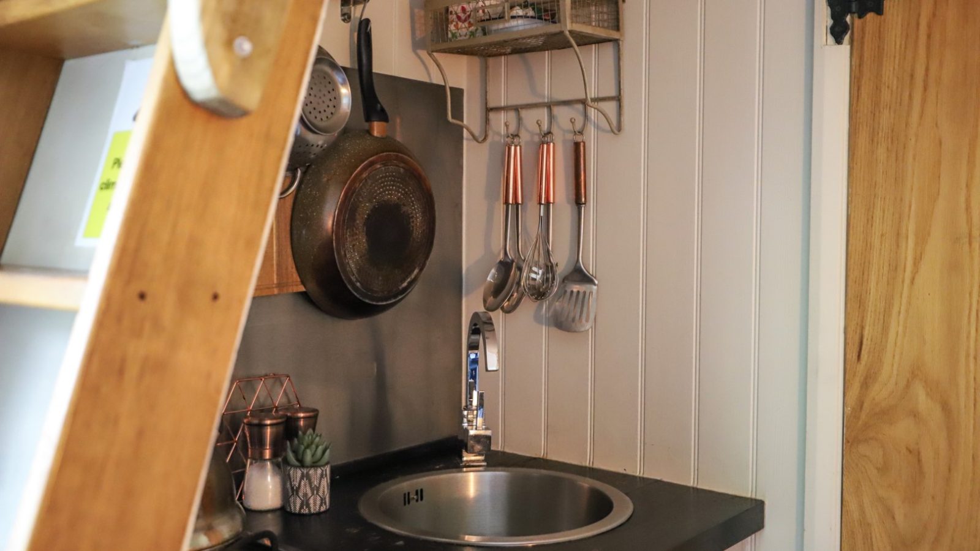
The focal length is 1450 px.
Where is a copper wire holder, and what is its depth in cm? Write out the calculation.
Location: (246, 406)
Edge pixels: (235, 496), (274, 373)
Size in pixels = √((274 - 235)² + (496 - 373)²) = 129 px
Real size ≈ 19.4 cm
Depth = focal length · real size / size in pixels = 1450 · 19.4 / 129 = 218.1 cm
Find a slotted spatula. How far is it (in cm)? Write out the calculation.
Location: (579, 278)
Edge pixels: (576, 330), (581, 134)
Size in pixels = √((581 - 576)² + (330 - 134)²) = 196 px
Real size ≈ 32.3 cm
Depth = focal length · real size / size in pixels = 1450 · 32.3 / 196 = 239.0 cm
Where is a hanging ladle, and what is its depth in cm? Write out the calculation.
Location: (507, 260)
Edge pixels: (497, 309), (509, 125)
Size in pixels = √((509 - 497)² + (309 - 125)²) = 184 px
Real size ≈ 31.1 cm
Depth = focal length · real size / size in pixels = 1450 · 31.1 / 184 = 245.1 cm
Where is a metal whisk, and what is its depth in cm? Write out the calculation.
Location: (542, 242)
Edge pixels: (536, 301), (548, 132)
Size in pixels = √((548 - 536)² + (301 - 132)²) = 169 px
Real size ≈ 28.0 cm
Depth = focal length · real size / size in pixels = 1450 · 28.0 / 169 = 240.2 cm
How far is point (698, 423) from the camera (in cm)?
227.7
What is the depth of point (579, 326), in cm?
238.7
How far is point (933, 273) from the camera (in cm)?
208.4
